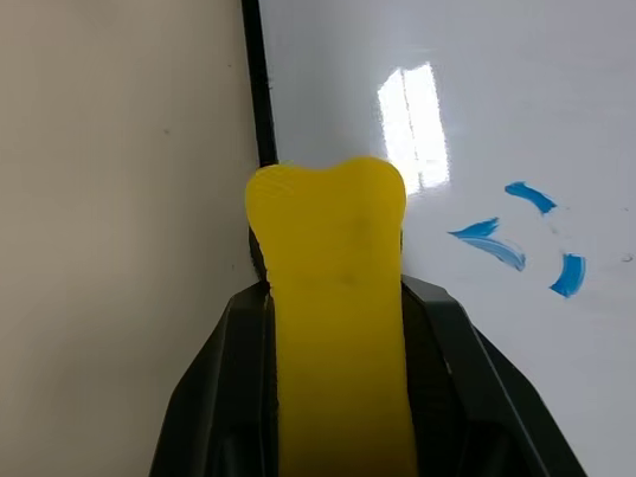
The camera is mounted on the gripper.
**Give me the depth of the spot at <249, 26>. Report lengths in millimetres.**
It's about 114 millimetres away.

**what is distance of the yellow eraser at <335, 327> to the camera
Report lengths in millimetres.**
80 millimetres, roughly.

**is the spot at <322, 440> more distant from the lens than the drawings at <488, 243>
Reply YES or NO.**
NO.

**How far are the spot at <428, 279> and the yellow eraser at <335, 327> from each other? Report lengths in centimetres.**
It comes to 3.2 centimetres.

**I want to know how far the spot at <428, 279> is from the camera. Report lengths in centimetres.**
10.3 centimetres, roughly.

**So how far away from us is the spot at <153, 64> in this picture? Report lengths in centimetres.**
The spot at <153, 64> sits about 11.1 centimetres away.

